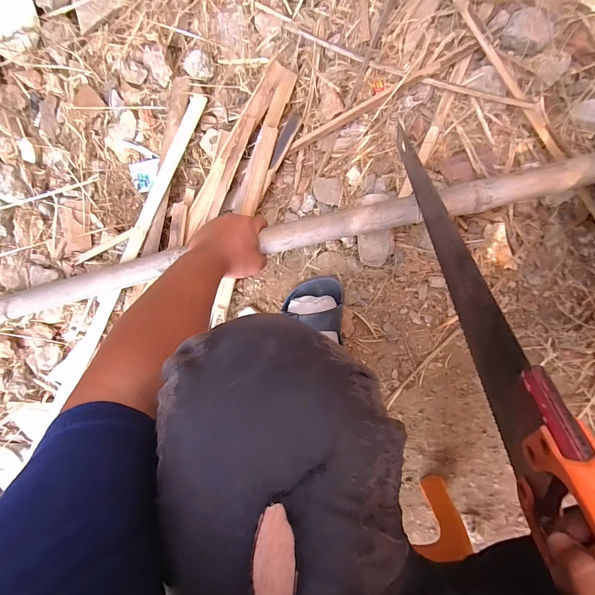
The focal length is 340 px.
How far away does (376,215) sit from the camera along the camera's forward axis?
0.476 metres

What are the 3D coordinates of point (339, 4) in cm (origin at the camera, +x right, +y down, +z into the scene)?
(6.3, -45.4, 52.2)

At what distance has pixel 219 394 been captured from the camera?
7.37 inches

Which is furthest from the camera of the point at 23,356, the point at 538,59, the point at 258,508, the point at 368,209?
the point at 23,356

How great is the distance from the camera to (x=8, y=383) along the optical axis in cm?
59.8

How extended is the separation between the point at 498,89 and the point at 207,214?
0.480m

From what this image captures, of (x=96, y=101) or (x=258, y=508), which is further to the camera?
(x=96, y=101)

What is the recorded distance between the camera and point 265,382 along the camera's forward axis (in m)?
0.186

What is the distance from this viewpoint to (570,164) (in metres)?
0.461

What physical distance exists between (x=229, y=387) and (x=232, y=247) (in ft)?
0.937

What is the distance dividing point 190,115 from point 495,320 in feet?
1.681

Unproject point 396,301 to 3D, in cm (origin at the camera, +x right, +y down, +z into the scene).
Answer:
(16.9, 0.7, 60.1)

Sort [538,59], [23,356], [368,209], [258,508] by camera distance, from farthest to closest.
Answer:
[23,356], [538,59], [368,209], [258,508]

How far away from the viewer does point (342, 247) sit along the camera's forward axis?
574 millimetres

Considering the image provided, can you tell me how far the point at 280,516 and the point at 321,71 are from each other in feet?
1.980

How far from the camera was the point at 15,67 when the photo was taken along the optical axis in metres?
0.542

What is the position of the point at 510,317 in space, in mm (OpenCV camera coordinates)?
(353, 34, 596)

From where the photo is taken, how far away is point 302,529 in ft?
0.587

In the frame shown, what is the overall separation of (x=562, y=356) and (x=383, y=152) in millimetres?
453

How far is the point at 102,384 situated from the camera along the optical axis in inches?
10.27

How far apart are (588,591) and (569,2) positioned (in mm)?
701

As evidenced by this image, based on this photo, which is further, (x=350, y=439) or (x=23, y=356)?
(x=23, y=356)

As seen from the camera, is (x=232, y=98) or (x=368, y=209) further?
(x=232, y=98)
